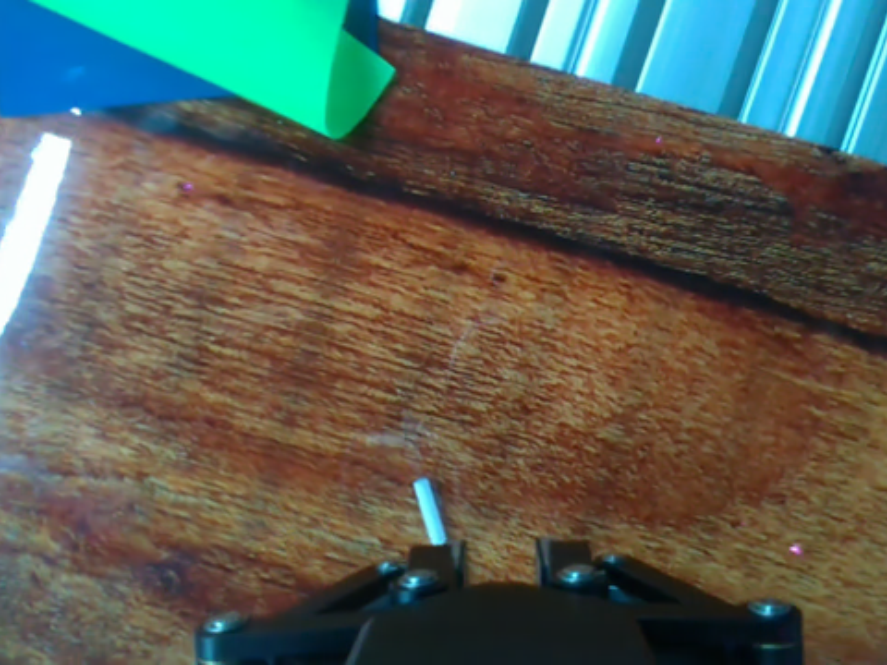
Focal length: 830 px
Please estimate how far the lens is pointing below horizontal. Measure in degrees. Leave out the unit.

84

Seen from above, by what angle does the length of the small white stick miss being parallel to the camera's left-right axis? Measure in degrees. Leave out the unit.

75

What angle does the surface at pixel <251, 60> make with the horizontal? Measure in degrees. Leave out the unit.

12

